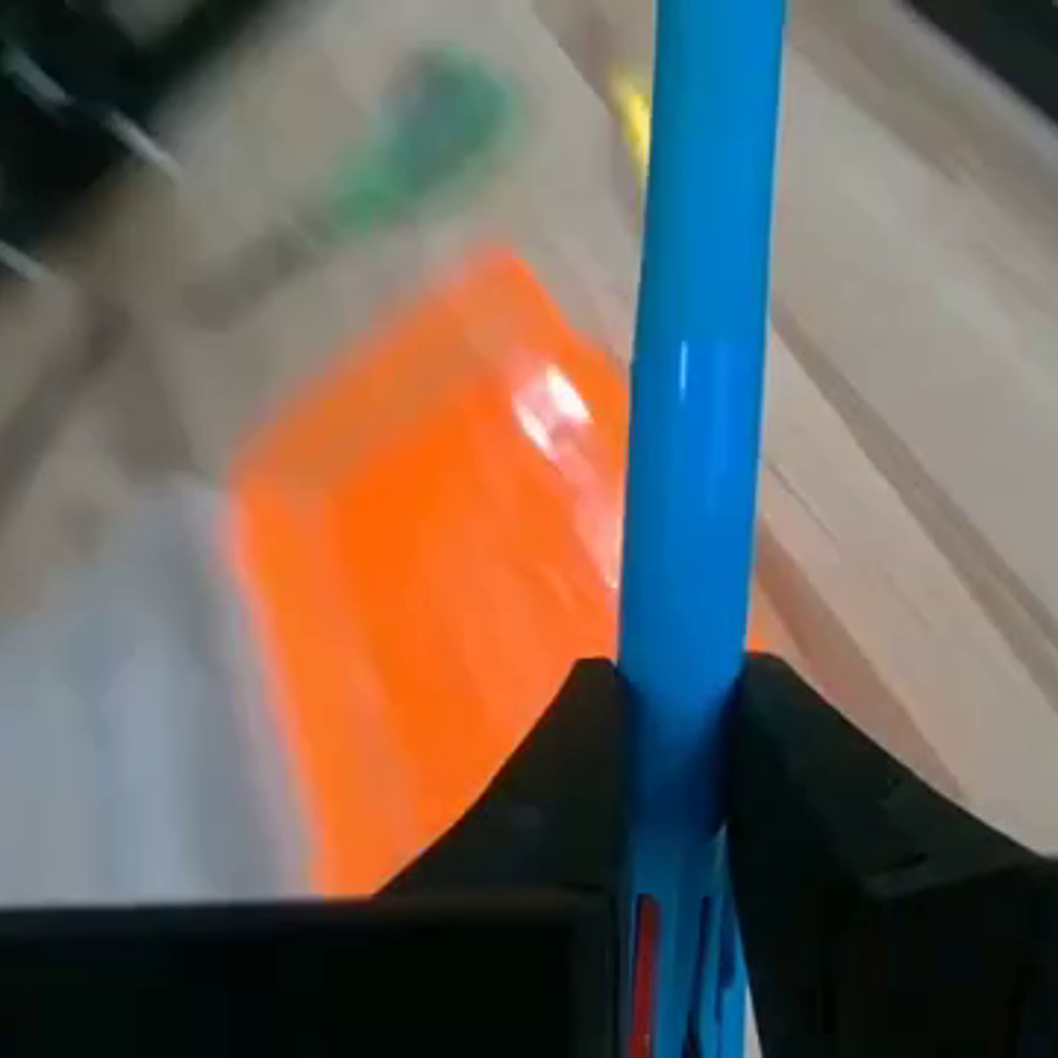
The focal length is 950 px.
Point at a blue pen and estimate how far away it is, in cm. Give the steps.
Pixel: (697, 365)
Endpoints: (626, 525), (752, 530)
Size in the image = sqrt((752 - 626)^2 + (530 - 525)^2) = 126 px
Real size: about 1.3 cm
Depth = focal length * real size / size in the image = 950 * 1.3 / 126 = 9.8 cm
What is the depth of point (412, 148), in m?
0.43
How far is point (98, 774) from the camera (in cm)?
36.9
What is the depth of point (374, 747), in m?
0.31
